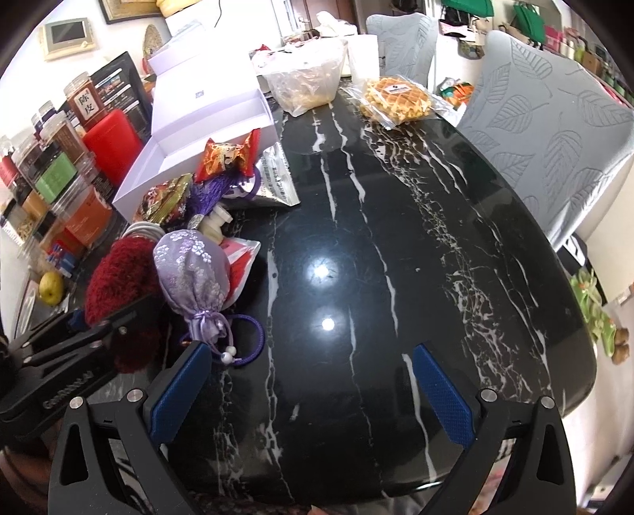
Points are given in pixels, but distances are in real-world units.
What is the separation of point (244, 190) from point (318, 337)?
0.457 ft

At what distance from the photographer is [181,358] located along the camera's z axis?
0.09 m

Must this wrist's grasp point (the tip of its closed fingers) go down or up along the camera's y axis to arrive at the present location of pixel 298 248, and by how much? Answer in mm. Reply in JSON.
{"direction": "up", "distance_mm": 54}

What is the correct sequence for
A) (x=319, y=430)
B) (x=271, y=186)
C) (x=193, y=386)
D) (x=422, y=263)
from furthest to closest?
(x=271, y=186), (x=422, y=263), (x=319, y=430), (x=193, y=386)

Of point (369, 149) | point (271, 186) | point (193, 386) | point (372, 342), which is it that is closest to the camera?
point (193, 386)

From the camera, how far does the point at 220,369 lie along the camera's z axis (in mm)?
154

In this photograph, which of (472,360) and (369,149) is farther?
(369,149)

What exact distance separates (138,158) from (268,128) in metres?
0.24

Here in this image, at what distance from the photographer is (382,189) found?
21.8 cm

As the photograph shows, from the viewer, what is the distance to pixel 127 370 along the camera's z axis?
124mm

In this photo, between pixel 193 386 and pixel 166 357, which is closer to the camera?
pixel 193 386

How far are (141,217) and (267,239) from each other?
0.13 meters

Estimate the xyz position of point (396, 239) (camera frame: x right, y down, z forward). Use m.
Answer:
(0.067, -0.025, 0.185)

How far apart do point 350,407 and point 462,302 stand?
0.10 meters

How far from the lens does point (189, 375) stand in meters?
0.09

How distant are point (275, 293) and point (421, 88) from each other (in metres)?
0.34

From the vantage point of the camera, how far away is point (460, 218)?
0.18 meters

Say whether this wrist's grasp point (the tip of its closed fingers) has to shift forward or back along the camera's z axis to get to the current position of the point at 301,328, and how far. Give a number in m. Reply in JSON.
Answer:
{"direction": "forward", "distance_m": 0.032}

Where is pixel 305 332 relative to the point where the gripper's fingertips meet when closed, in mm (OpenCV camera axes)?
(-5, 5, 30)

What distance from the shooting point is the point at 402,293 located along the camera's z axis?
161 mm

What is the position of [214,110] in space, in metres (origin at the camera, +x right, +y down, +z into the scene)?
(-0.175, -0.289, 0.347)

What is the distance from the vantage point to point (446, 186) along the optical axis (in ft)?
0.68

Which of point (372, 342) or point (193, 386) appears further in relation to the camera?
point (372, 342)

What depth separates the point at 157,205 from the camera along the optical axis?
181 millimetres

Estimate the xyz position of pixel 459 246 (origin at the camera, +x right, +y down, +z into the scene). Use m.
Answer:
(0.119, -0.020, 0.171)

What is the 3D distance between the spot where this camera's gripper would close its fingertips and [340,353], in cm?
3.0

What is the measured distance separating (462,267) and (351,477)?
164mm
